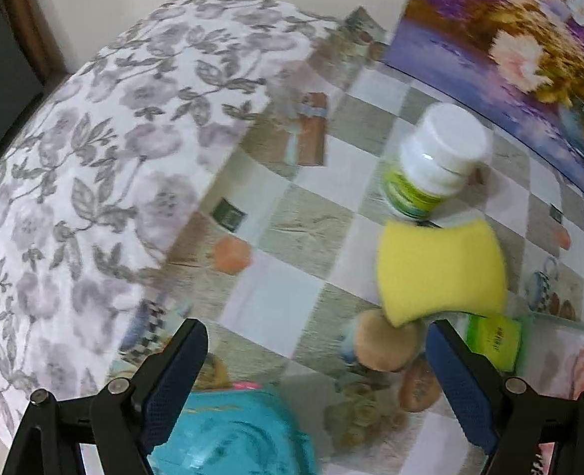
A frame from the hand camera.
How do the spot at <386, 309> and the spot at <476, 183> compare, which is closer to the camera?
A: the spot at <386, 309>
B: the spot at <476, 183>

A

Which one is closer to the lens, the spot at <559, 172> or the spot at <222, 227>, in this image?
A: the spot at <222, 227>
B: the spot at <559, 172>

A

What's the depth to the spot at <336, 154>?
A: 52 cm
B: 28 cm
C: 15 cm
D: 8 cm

B

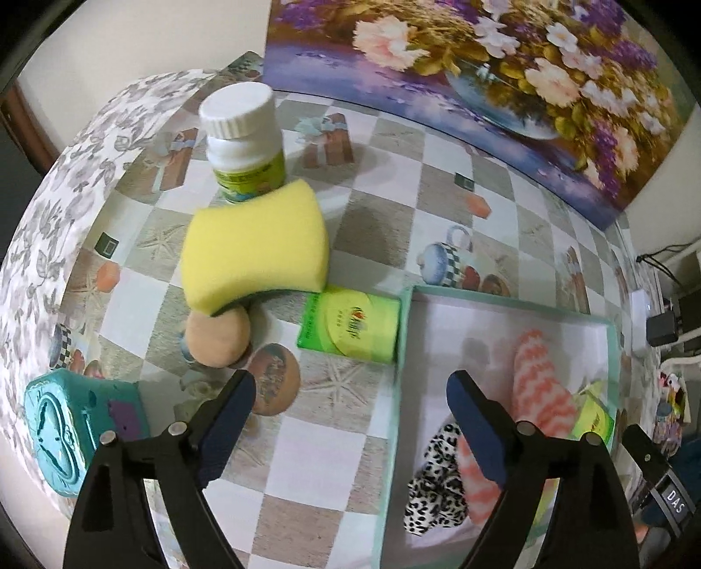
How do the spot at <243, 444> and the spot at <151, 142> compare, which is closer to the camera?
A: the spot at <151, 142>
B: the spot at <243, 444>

B

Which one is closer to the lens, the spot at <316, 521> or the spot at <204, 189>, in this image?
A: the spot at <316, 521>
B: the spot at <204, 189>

A

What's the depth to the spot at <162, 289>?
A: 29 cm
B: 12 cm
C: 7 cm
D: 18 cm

D

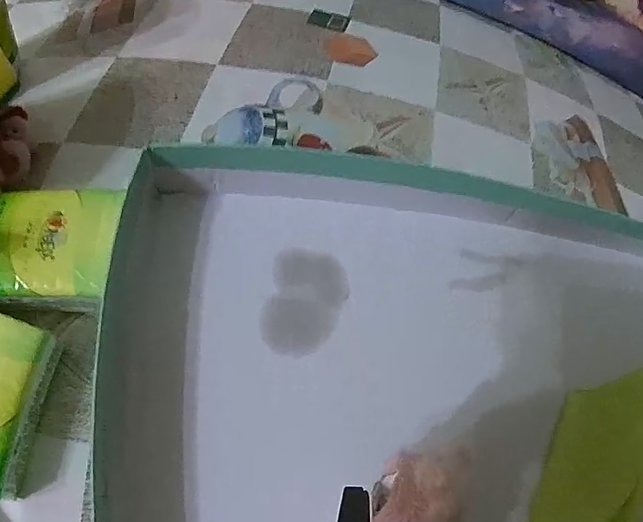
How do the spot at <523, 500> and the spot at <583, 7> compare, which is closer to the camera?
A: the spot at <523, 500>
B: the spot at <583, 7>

A

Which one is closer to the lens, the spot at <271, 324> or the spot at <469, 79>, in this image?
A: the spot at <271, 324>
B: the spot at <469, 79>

A

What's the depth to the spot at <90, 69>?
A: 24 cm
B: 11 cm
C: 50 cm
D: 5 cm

A

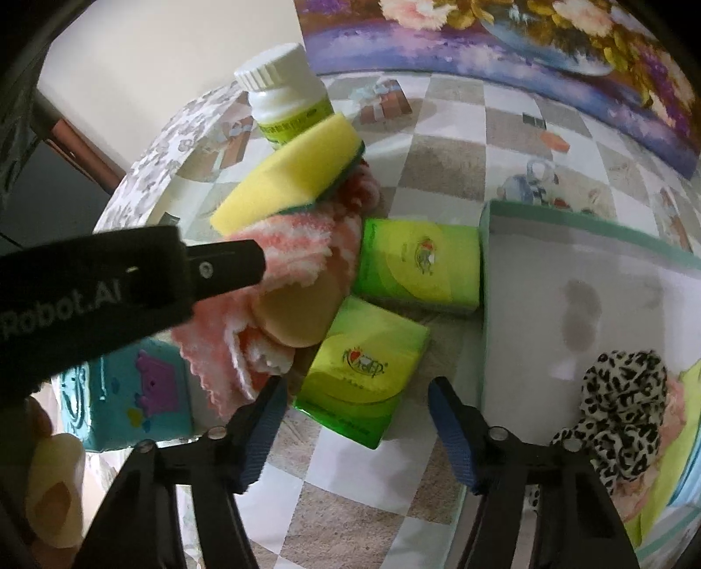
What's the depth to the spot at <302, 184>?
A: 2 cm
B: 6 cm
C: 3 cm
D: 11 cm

D

